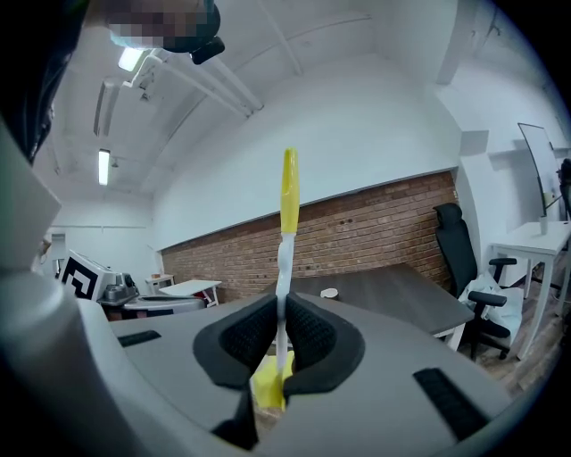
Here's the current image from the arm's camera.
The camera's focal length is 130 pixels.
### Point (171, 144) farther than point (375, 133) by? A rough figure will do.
0.93 m

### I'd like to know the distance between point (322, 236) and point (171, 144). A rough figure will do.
2.96 m

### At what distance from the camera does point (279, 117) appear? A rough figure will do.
1.23 m

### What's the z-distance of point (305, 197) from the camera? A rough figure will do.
1.11 m

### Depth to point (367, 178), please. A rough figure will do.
0.91 m

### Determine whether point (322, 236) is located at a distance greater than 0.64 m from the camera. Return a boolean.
true

